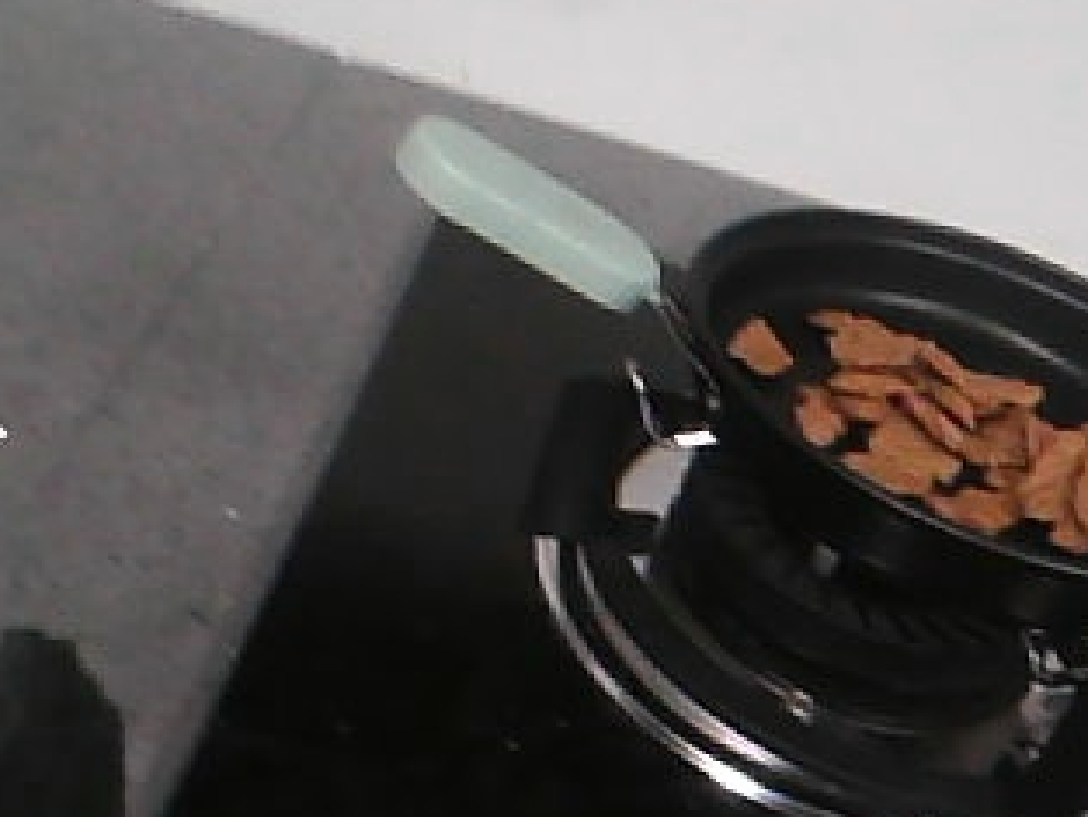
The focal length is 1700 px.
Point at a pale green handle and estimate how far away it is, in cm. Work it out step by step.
Pixel: (457, 172)
Edges: (401, 139), (660, 290)
Size in pixels = sqrt((660 - 401)**2 + (290 - 139)**2) = 300 px
True size ~ 6.6 cm
Depth = focal length * true size / size in pixels = 1700 * 6.6 / 300 = 37.4 cm
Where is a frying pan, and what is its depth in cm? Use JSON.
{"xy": [1006, 311], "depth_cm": 50.0}
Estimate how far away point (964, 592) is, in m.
0.370
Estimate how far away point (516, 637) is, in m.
0.424
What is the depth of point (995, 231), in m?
0.716
